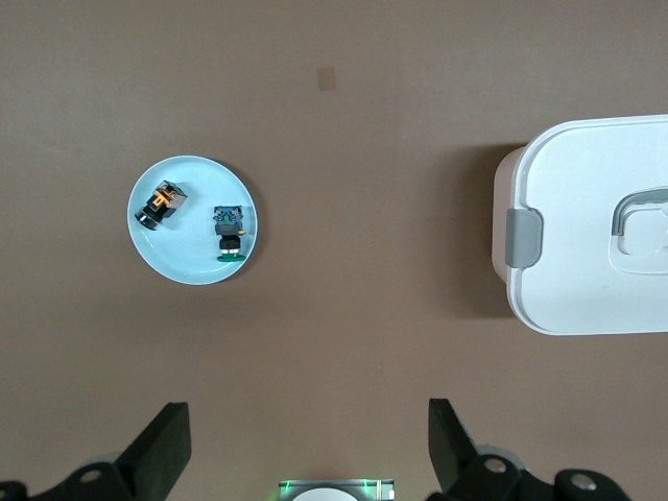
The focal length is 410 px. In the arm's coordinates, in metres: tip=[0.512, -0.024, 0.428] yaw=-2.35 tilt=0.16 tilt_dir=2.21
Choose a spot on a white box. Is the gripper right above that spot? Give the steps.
White box: pixel (585, 223)
Spot straight below the gripper: (336, 224)
Gap right in the image ≈ 0.268 m
Gap up in the image ≈ 0.022 m
Image right, in the arm's axes = (cos(yaw), sin(yaw)) = (cos(-2.35), sin(-2.35)) = (-0.703, -0.711)
Image up, in the arm's axes = (-sin(yaw), cos(yaw)) = (0.711, -0.703)
Move = gap right * image right + gap up * image up = 0.268 * (-0.703, -0.711) + 0.022 * (0.711, -0.703) = (-0.173, -0.206) m
New position = tip + move = (0.512, -0.024) + (-0.173, -0.206) = (0.339, -0.230) m
Length of the move = sqrt((-0.173)^2 + (-0.206)^2) = 0.269 m
Lined up (within 0.02 m)? 0.269 >= 0.02, so no
